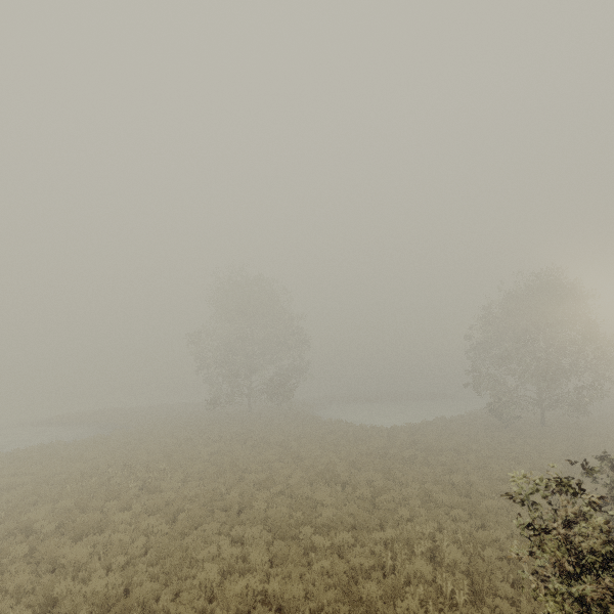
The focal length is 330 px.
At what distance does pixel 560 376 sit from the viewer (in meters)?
30.4

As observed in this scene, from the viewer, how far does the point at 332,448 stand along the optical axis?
22.8m

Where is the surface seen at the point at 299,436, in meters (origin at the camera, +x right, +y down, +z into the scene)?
(-0.63, 10.97, 27.47)

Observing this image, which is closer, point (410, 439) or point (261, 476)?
point (261, 476)

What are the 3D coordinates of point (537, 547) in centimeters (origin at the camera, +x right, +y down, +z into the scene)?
(354, 371, 497)

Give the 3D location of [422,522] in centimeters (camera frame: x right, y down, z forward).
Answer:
(420, 790, 1187)

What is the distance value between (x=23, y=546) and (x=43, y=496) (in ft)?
16.9

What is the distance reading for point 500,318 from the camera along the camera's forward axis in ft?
108

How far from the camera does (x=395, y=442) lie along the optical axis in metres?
24.5

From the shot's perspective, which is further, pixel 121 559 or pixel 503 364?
pixel 503 364

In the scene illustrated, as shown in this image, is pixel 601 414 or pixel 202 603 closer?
pixel 202 603

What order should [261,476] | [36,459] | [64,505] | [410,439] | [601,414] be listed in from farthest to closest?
1. [601,414]
2. [410,439]
3. [36,459]
4. [261,476]
5. [64,505]

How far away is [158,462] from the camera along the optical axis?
1904cm

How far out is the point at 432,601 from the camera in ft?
24.3

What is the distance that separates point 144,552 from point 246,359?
27.6m

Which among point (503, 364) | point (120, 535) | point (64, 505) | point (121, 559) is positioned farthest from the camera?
point (503, 364)

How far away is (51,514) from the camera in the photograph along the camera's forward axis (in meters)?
12.9

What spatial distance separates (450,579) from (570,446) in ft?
69.3

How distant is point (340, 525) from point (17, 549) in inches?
391

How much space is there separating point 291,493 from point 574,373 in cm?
2566

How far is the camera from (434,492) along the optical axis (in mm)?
14888

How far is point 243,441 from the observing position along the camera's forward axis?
24653 mm
